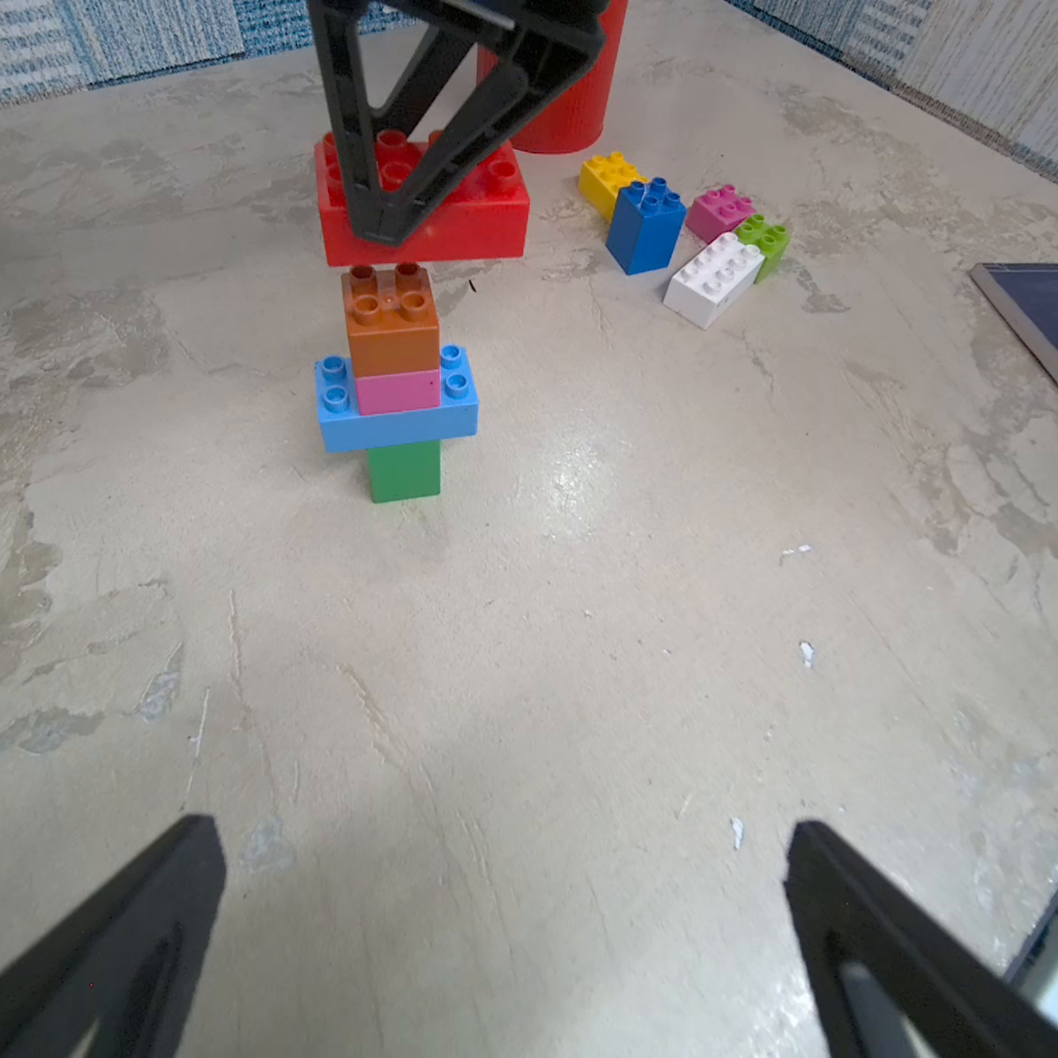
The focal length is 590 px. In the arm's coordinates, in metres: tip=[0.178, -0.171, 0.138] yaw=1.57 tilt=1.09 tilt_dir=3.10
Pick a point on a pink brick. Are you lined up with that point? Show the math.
Pink brick: at (406, 391)
Going straight down, the gripper lands at: (483, 905)
Error right in the image ≈ -0.036 m
Error up in the image ≈ 0.145 m
Image right, in the arm's axes = (cos(yaw), sin(yaw)) = (cos(1.57), sin(1.57)) = (0.001, 1.000)
Image up, in the arm's axes = (-sin(yaw), cos(yaw)) = (-1.000, 0.001)
Move = error right × image right + error up × image up = -0.036 × (0.001, 1.000) + 0.145 × (-1.000, 0.001) = (-0.145, -0.036) m
New position = tip + move = (0.178, -0.171) + (-0.145, -0.036) = (0.033, -0.207) m
Distance to move = √((-0.145)² + (-0.036)²) = 0.149 m
Lined up (within 0.02 m)? 0.149 ≥ 0.02, so no
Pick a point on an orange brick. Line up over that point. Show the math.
Orange brick: at (388, 295)
Going straight down, the gripper lands at: (483, 905)
Error right in the image ≈ -0.042 m
Error up in the image ≈ 0.159 m
Image right, in the arm's axes = (cos(yaw), sin(yaw)) = (cos(1.57), sin(1.57)) = (0.001, 1.000)
Image up, in the arm's axes = (-sin(yaw), cos(yaw)) = (-1.000, 0.001)
Move = error right × image right + error up × image up = -0.042 × (0.001, 1.000) + 0.159 × (-1.000, 0.001) = (-0.159, -0.042) m
New position = tip + move = (0.178, -0.171) + (-0.159, -0.042) = (0.019, -0.213) m
Distance to move = √((-0.159)² + (-0.042)²) = 0.164 m
Lined up before moving (within 0.02 m)? 0.164 ≥ 0.02, so no
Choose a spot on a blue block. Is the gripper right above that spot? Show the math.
Blue block: at (646, 226)
Going straight down, the gripper lands at: (483, 905)
Error right in the image ≈ 0.087 m
Error up in the image ≈ 0.326 m
Image right, in the arm's axes = (cos(yaw), sin(yaw)) = (cos(1.57), sin(1.57)) = (0.001, 1.000)
Image up, in the arm's axes = (-sin(yaw), cos(yaw)) = (-1.000, 0.001)
Move = error right × image right + error up × image up = 0.087 × (0.001, 1.000) + 0.326 × (-1.000, 0.001) = (-0.326, 0.087) m
New position = tip + move = (0.178, -0.171) + (-0.326, 0.087) = (-0.148, -0.084) m
Distance to move = √((-0.326)² + 0.087²) = 0.337 m
Lined up (within 0.02 m)? 0.337 ≥ 0.02, so no
